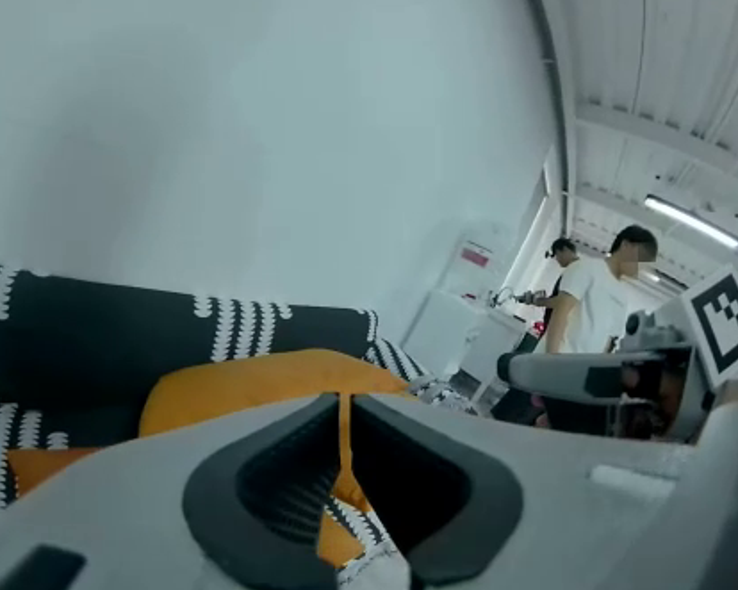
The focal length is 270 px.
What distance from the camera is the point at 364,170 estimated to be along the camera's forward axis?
828 mm

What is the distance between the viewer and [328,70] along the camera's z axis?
573 mm

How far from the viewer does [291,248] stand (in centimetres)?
78.1

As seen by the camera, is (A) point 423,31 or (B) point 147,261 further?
(A) point 423,31

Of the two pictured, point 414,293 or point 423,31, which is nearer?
point 423,31

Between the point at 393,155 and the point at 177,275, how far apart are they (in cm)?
79.0

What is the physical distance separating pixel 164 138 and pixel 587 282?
5.679 feet

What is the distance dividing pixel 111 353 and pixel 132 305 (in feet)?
0.402

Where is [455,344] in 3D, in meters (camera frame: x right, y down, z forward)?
(0.481, 0.282, 1.480)

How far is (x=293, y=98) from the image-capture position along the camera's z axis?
55.4 cm

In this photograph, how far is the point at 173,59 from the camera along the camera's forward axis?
1.097ft

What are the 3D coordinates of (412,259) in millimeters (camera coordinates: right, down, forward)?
(213, -171, 1292)

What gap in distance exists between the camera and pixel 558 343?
1184 mm

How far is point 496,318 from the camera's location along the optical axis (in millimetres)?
2357

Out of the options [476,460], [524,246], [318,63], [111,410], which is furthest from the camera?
[524,246]

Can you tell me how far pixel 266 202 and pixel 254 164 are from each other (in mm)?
106

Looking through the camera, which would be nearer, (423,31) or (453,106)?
(423,31)

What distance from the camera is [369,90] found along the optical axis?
2.253 feet

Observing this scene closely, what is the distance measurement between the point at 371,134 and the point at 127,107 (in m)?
0.678

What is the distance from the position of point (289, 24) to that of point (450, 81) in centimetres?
73.1

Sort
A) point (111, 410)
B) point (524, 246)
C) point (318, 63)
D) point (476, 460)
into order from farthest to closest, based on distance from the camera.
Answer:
point (524, 246) → point (318, 63) → point (111, 410) → point (476, 460)

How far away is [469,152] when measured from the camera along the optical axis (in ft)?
4.003

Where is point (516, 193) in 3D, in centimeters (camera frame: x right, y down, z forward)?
(119.7, -79.1, 194.4)
